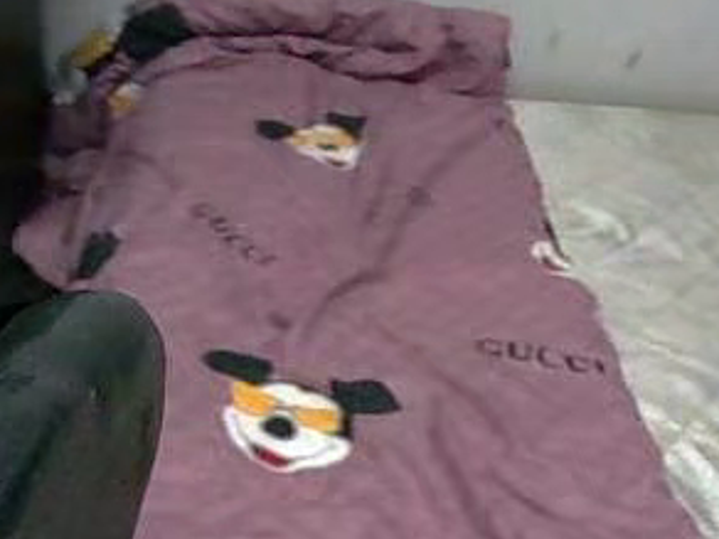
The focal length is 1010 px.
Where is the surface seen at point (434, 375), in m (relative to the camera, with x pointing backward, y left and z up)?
(-0.757, -0.058, -0.081)

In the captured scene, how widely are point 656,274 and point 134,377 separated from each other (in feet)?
3.052

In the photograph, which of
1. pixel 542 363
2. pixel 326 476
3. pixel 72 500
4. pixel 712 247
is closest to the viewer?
pixel 72 500

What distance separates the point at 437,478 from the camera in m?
0.658

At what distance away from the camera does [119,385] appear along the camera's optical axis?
87 mm

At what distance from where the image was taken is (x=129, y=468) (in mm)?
92

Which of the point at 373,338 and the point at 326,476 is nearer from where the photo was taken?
the point at 326,476

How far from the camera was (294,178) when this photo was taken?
39.61 inches

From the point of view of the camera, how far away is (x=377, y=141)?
1.102 meters

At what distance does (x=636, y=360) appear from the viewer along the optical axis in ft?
2.735

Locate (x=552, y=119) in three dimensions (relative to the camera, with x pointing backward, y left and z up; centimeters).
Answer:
(-132.1, -25.8, 19.9)

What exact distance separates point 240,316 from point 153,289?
77 mm

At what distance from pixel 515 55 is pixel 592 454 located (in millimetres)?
802

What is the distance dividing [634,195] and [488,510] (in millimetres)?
601

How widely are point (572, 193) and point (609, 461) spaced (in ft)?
1.610

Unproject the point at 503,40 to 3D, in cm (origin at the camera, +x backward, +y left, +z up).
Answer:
(-125.0, -18.1, 28.6)

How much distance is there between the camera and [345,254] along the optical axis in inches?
34.89

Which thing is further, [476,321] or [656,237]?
[656,237]

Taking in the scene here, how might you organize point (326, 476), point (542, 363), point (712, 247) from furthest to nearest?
point (712, 247), point (542, 363), point (326, 476)

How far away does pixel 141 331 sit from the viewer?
9.8cm

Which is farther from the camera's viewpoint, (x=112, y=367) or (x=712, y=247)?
(x=712, y=247)

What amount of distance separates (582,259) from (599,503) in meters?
0.377

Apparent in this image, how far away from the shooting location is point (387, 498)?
0.638 meters
